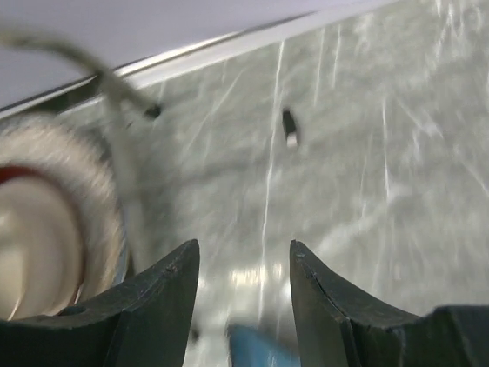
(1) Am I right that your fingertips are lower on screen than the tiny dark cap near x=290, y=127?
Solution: Yes
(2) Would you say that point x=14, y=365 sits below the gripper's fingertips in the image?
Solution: Yes
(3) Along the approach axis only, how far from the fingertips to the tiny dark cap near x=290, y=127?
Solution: Approximately 212 mm
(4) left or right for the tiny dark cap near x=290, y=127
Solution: Right
